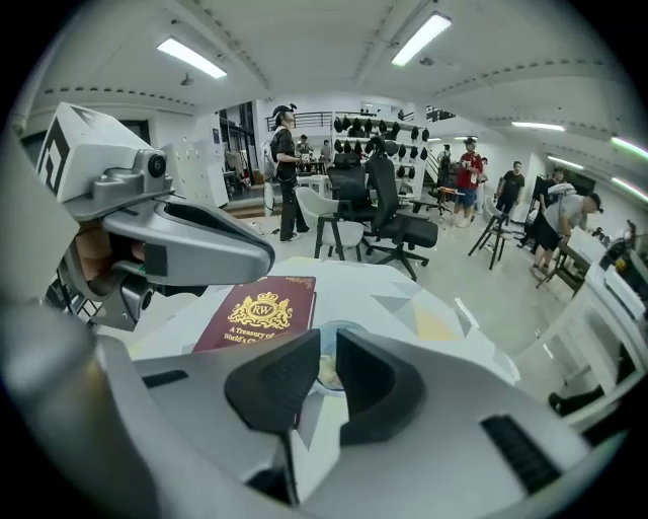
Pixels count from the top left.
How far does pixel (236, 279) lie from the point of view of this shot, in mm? 81 millimeters
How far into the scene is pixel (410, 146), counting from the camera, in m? 2.529 meters
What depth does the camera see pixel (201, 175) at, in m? 2.534 meters
